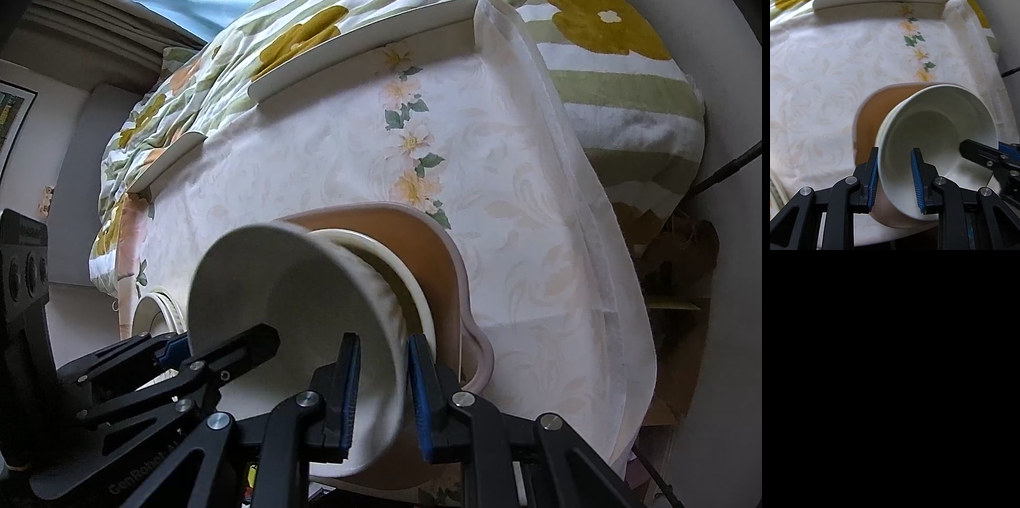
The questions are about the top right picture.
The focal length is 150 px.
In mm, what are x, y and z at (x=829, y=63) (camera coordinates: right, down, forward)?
(-94, -87, 191)

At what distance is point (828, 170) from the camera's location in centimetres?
17.9

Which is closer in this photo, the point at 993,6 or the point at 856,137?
the point at 856,137

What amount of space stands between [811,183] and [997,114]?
30.1cm

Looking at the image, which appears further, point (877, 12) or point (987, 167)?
point (877, 12)

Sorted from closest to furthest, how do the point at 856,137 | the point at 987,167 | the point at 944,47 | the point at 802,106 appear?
the point at 987,167, the point at 856,137, the point at 802,106, the point at 944,47

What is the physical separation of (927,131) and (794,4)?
25.84 inches

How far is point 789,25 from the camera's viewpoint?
0.572ft

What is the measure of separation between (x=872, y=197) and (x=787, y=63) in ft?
0.74

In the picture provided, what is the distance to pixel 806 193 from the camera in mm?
64

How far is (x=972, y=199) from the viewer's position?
0.07m

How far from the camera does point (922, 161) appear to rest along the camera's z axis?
0.326 feet

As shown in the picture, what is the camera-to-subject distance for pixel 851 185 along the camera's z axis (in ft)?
0.25

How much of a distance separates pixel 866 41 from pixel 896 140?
0.16 meters

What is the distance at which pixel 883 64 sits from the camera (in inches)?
8.15

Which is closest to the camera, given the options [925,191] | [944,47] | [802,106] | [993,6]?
[925,191]

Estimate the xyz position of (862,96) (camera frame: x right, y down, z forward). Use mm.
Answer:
(-44, -38, 197)

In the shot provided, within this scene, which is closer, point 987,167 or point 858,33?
point 987,167

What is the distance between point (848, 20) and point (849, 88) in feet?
0.41

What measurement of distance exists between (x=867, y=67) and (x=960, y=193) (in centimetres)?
19.2

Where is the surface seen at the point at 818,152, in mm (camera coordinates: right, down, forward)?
(-99, 38, 179)

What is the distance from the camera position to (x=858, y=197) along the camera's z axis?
72 millimetres

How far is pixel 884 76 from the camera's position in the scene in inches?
8.10
